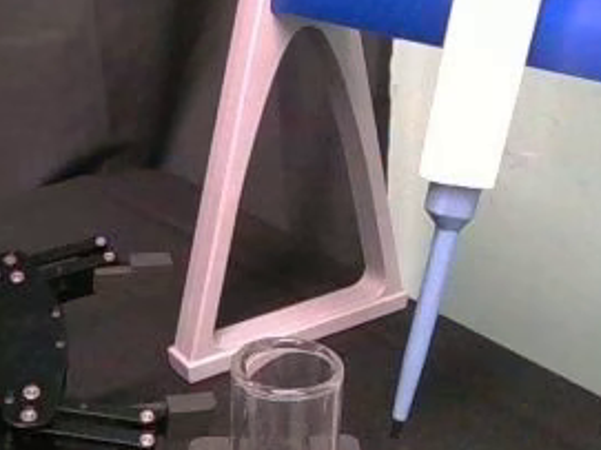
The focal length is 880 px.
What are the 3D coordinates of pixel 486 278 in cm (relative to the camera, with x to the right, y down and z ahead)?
(19.1, 5.5, 93.8)

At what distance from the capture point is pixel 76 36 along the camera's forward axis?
0.750m

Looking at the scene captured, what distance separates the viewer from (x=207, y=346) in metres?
0.508

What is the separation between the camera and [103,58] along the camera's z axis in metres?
0.774

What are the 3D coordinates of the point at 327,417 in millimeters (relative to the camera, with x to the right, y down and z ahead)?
(4, 31, 144)

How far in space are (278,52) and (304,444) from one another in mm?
345

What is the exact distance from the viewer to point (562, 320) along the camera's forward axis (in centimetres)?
87.8

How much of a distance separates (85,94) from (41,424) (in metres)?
0.521

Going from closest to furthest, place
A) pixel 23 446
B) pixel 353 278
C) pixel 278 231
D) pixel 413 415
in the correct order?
pixel 23 446 → pixel 413 415 → pixel 353 278 → pixel 278 231

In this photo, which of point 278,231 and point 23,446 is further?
point 278,231

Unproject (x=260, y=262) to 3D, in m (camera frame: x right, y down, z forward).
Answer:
(-0.030, 0.027, 0.643)

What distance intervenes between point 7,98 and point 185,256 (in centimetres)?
22.5

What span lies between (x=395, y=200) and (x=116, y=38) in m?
0.360

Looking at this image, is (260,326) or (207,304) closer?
(207,304)

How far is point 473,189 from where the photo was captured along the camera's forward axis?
1.074 ft

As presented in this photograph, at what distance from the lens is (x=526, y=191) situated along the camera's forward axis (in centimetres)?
86.4

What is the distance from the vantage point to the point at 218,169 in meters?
0.477

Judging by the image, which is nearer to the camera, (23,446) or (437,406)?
(23,446)

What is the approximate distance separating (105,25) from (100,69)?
40mm

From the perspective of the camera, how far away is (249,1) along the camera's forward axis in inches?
17.81

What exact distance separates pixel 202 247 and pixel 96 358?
101 mm

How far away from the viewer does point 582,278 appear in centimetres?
84.5

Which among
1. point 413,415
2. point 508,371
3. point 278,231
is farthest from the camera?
point 278,231
